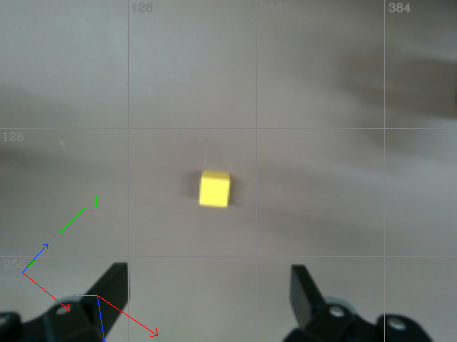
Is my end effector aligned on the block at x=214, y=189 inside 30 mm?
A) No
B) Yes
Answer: B
